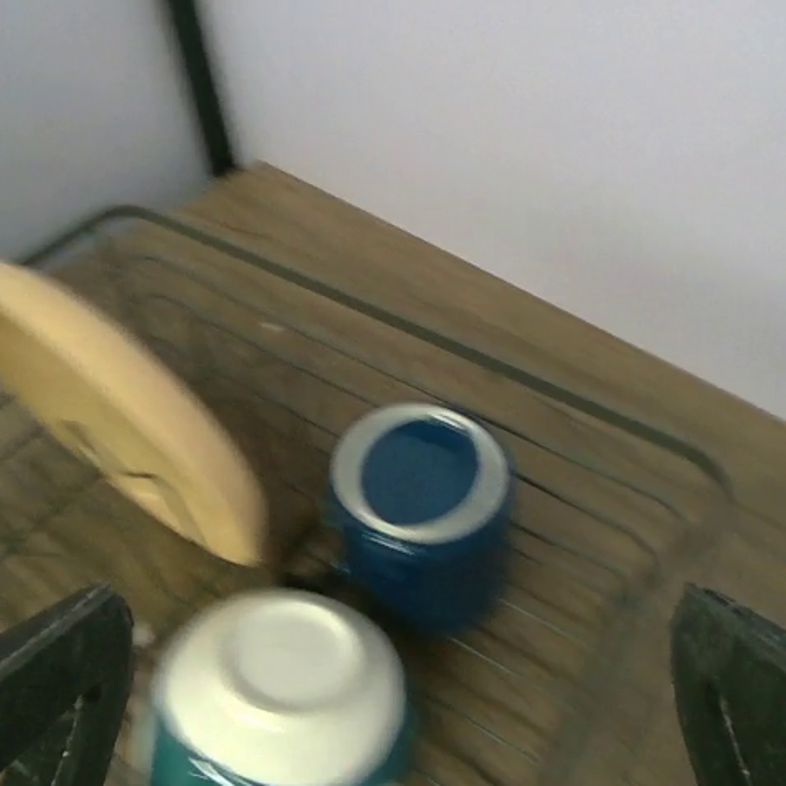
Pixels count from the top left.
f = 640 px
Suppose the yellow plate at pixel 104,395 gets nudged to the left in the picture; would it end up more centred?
No

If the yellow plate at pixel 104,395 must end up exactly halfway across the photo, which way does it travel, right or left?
Right

